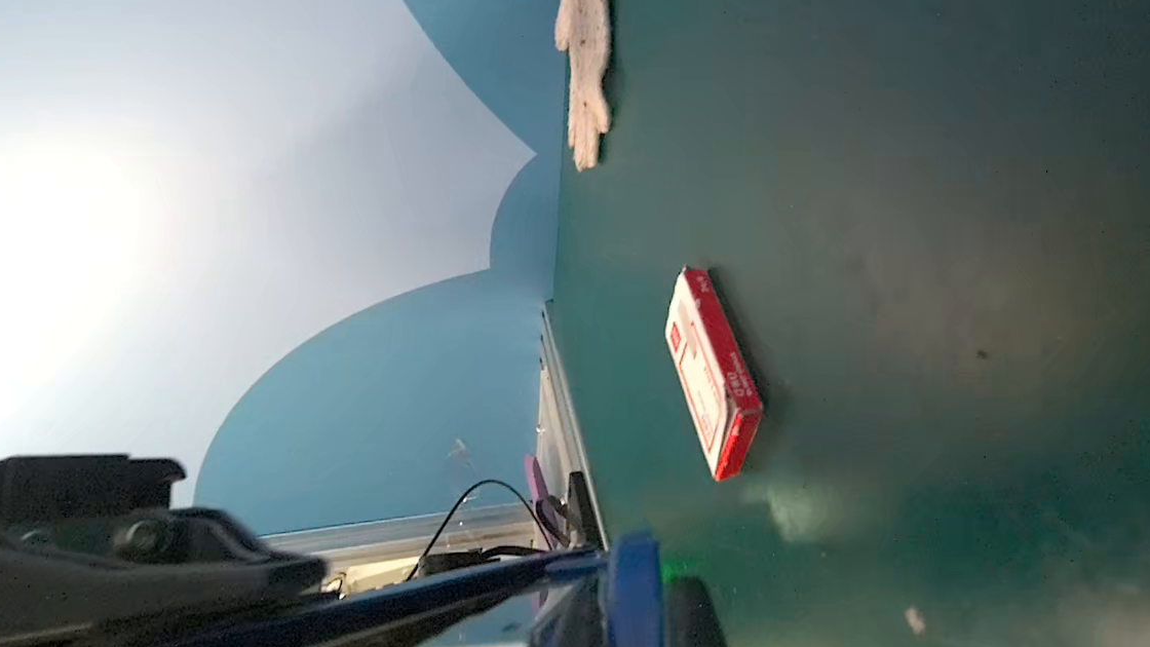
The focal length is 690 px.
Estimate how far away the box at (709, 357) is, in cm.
26.1
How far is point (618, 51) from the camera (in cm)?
42.7
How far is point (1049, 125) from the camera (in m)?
0.129
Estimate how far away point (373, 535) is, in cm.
82.9
